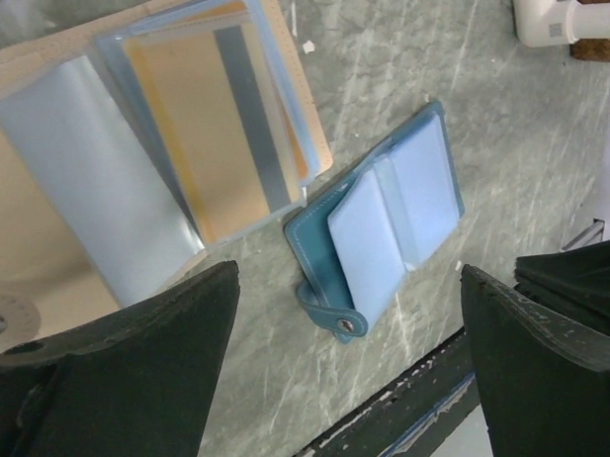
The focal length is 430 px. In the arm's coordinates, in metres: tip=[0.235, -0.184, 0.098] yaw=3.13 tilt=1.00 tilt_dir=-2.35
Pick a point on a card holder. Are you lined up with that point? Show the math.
Card holder: pixel (374, 227)
Where the gripper would land if lowered vertically: (232, 232)
Gap right in the picture ≈ 0.099 m
Gap up in the picture ≈ -0.016 m
Picture right, in the arm's axes = (cos(yaw), sin(yaw)) = (cos(3.13), sin(3.13)) = (-1.000, 0.012)
Picture up, in the arm's axes = (-sin(yaw), cos(yaw)) = (-0.012, -1.000)
Move = gap right · picture right + gap up · picture up = 0.099 · (-1.000, 0.012) + (-0.016) · (-0.012, -1.000) = (-0.099, 0.017) m
Goal = tip + move = (0.235, -0.184) + (-0.099, 0.017) = (0.136, -0.167) m
Length of the move = √((-0.099)² + 0.017²) = 0.100 m
Lined up (within 0.02 m)? 0.100 ≥ 0.02, so no
